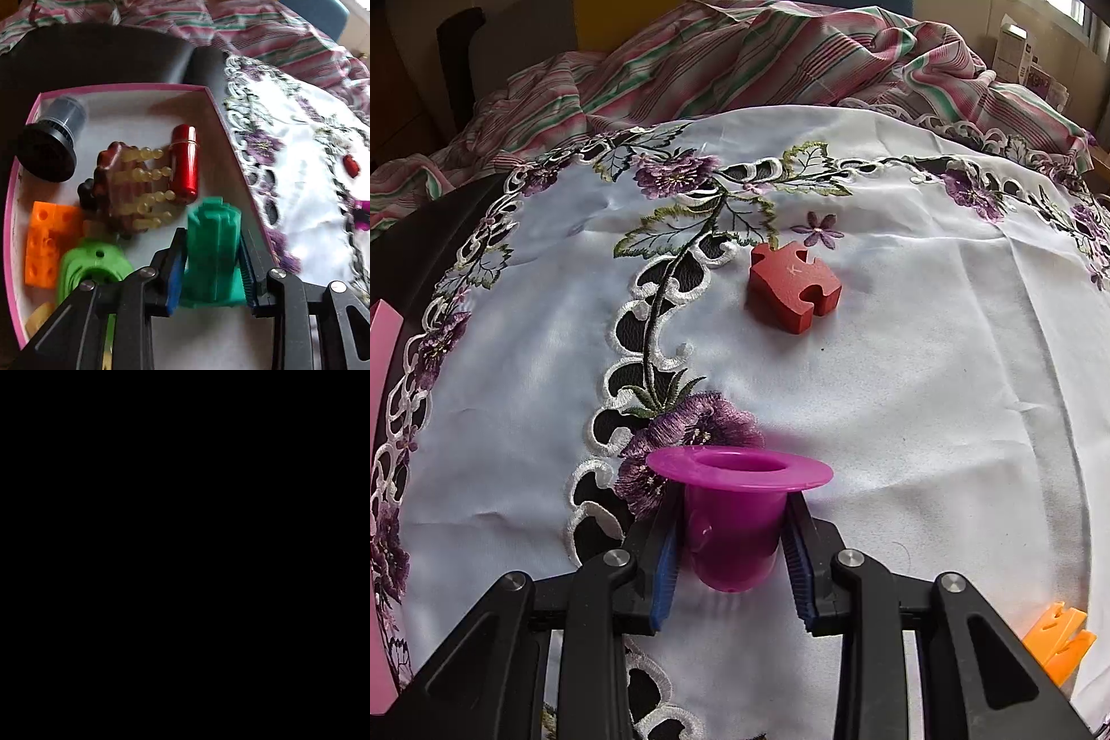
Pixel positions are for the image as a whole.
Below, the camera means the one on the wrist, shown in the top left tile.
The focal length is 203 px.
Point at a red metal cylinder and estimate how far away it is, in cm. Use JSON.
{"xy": [184, 161], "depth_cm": 16.1}
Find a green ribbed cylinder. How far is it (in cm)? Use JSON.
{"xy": [213, 247], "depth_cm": 9.7}
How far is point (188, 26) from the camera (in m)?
0.425
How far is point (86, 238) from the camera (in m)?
0.104
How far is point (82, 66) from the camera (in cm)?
22.1
